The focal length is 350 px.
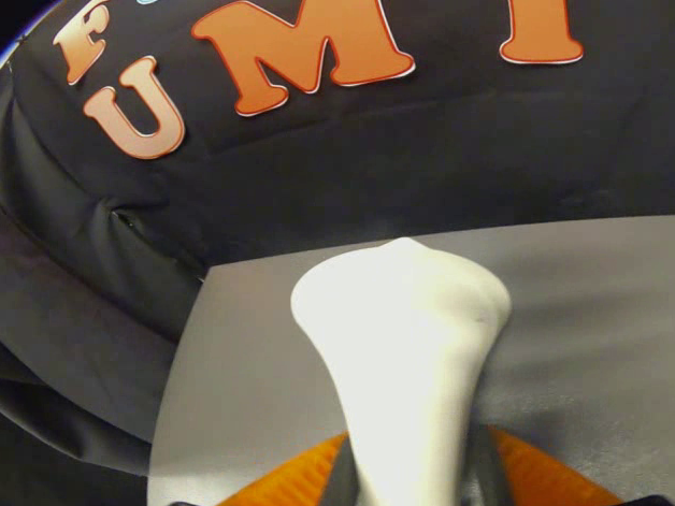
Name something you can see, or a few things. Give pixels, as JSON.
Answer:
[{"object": "garment steamer", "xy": [399, 380]}, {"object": "flat grey fabric", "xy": [637, 348]}]

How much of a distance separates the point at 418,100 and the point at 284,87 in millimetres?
297

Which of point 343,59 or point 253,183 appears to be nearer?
point 343,59

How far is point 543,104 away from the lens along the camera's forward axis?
24.51 inches

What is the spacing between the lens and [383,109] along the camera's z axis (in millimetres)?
707

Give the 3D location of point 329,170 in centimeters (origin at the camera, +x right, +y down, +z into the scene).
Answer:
(-2.8, -23.9, 85.4)

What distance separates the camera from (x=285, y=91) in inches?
27.14

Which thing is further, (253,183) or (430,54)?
(253,183)

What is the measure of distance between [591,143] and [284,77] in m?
0.755

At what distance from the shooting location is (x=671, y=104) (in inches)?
18.54

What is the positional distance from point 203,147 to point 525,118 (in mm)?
796

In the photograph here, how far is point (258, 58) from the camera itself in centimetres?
62.4

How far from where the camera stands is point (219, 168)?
87.9cm

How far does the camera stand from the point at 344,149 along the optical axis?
2.632 feet

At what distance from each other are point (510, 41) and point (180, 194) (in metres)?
0.974

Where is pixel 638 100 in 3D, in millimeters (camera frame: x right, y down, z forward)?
(680, -475, 514)

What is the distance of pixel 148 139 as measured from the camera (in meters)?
0.805

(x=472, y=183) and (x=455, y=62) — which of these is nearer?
(x=455, y=62)
